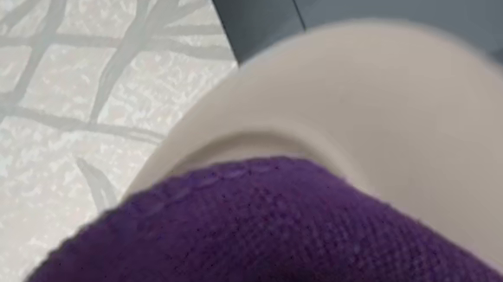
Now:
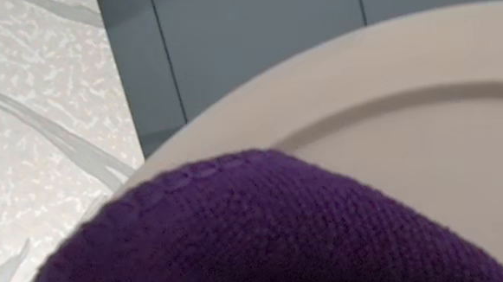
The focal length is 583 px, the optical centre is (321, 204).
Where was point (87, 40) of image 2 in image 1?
[222, 74]
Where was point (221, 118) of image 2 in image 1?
hidden
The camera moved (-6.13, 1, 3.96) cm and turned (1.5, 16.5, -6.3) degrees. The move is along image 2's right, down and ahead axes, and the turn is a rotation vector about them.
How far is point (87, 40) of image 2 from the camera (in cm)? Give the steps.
In image 1: (222, 74)
Lens distortion: small, but non-square pixels can throw off triangulation
Estimated depth ~ 72.3 cm
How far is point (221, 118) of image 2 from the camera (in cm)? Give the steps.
In image 1: hidden, so can't triangulate
Estimated depth ~ 16.0 cm
